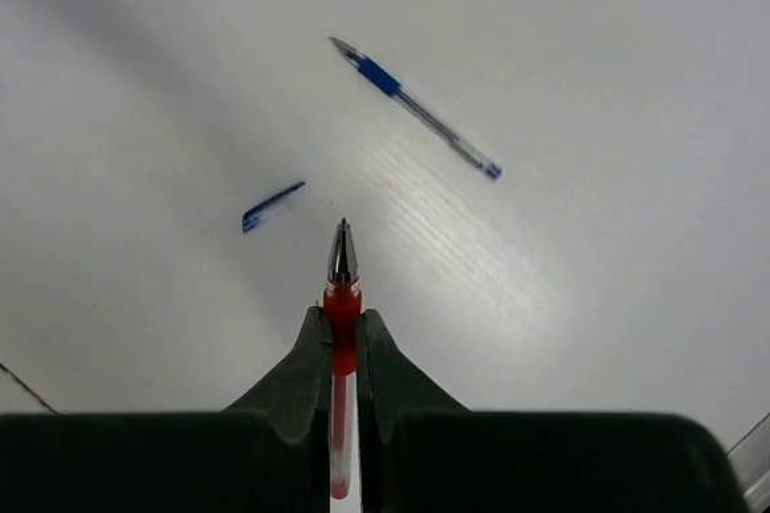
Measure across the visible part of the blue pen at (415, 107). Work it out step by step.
True span ≈ 13.8 cm
Edge pixels: (330, 37), (498, 175)
Span in pixels = sqrt((498 - 330)^2 + (175 - 37)^2) = 217 px
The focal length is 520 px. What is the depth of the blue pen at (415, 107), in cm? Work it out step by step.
Distance = focal length * true span / span in pixels = 520 * 13.8 / 217 = 33.1 cm
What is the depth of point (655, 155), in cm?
33.3
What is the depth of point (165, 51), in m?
0.335
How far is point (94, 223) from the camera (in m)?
0.347
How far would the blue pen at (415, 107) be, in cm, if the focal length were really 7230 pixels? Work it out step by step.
Distance = focal length * true span / span in pixels = 7230 * 13.8 / 217 = 459.8 cm
